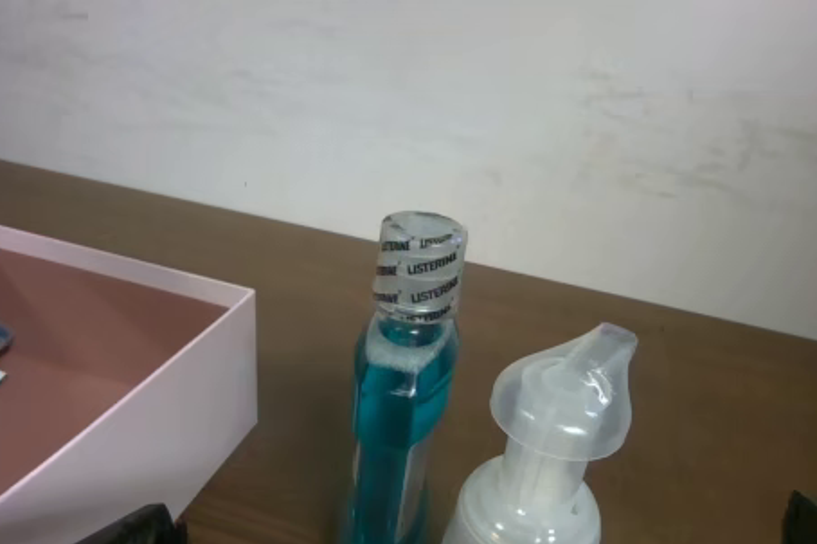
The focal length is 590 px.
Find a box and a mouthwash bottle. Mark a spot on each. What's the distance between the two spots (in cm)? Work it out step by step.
Box: pixel (116, 417), depth ≈ 22.0 cm
Mouthwash bottle: pixel (409, 341), depth ≈ 21.0 cm
Gap across the image ≈ 11.6 cm
Depth gap = 22.0 - 21.0 = 1.0 cm
Total distance = √(gap across the image² + depth gap²) = √(11.6² + 1.0²) = 11.6 cm
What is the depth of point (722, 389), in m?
0.48
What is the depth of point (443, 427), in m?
0.39
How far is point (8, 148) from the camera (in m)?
0.67
